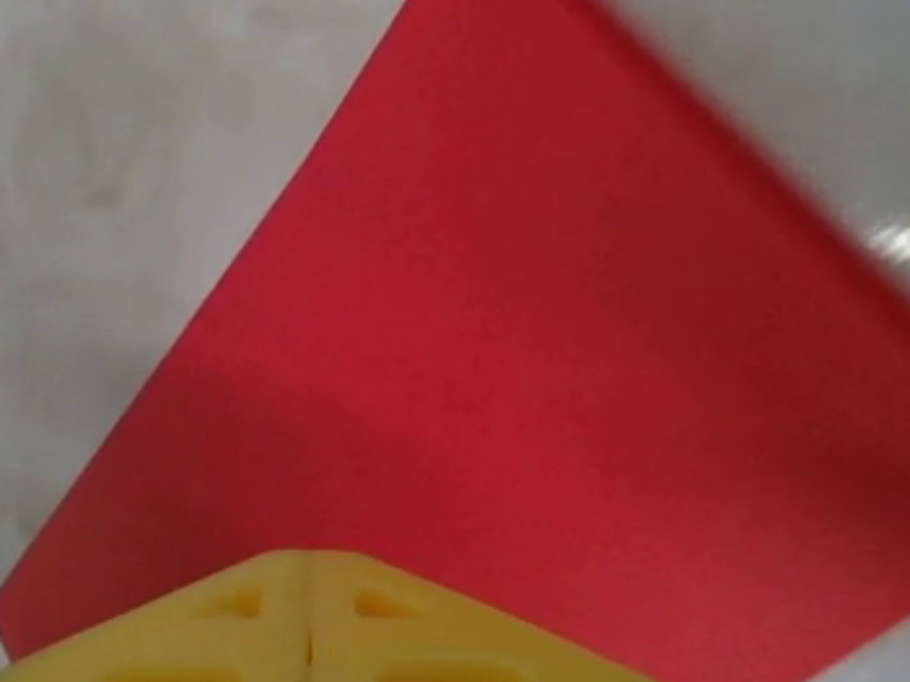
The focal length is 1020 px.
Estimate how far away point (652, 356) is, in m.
0.124
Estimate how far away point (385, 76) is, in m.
0.149
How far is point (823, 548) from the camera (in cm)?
11.3
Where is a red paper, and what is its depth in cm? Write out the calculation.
Pixel: (535, 351)
Edges: (230, 269), (816, 671)
Span in pixels = sqrt((816 - 230)^2 + (671 - 269)^2) = 711 px
True span: about 10.0 cm
Depth = focal length * true span / span in pixels = 1020 * 10.0 / 711 = 14.3 cm
